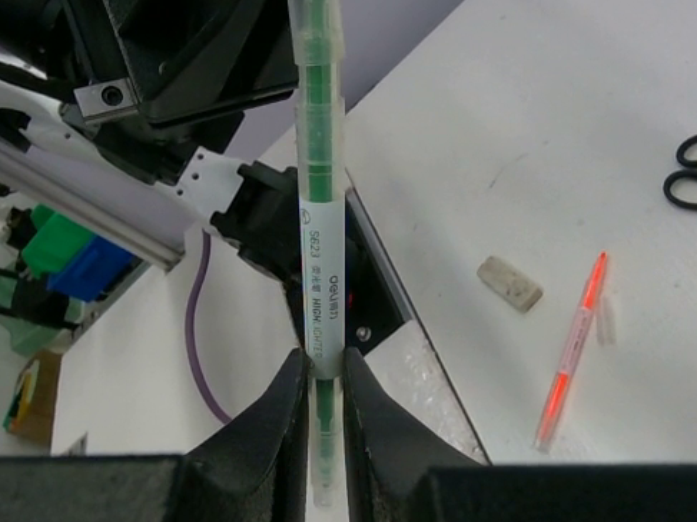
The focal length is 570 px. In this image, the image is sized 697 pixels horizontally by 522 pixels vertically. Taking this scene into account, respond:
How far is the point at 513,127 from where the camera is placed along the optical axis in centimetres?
51.4

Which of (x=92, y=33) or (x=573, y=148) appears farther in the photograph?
(x=573, y=148)

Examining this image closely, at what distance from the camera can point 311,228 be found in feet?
0.402

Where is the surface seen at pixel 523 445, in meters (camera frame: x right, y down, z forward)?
(0.116, 0.123, 0.372)

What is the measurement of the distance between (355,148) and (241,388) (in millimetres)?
303

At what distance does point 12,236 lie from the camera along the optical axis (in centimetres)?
138.8

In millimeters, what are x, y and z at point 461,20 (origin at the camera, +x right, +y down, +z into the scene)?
(127, -271, 645)

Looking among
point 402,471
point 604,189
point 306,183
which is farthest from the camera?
point 604,189

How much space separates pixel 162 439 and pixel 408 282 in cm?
35.5

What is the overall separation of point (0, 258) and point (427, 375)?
2986 millimetres

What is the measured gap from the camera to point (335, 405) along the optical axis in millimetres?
139

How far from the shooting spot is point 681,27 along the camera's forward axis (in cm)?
44.7

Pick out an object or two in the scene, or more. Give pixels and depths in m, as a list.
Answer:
- eraser [508, 286]: 0.427 m

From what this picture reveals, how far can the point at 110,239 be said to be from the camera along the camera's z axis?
2.499ft

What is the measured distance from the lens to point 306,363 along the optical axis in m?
0.130

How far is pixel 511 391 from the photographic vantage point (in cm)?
39.6

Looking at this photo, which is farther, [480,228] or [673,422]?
[480,228]

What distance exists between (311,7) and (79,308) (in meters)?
2.040
